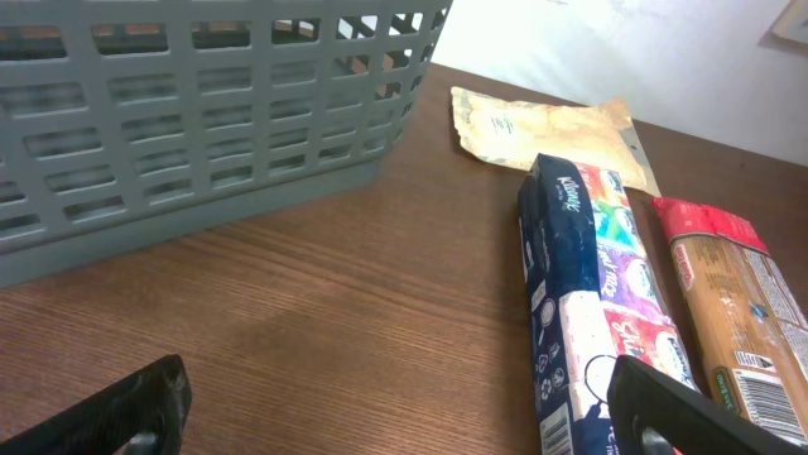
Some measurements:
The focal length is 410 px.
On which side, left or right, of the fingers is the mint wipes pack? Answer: right
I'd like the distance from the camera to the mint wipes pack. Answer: 22.9 cm
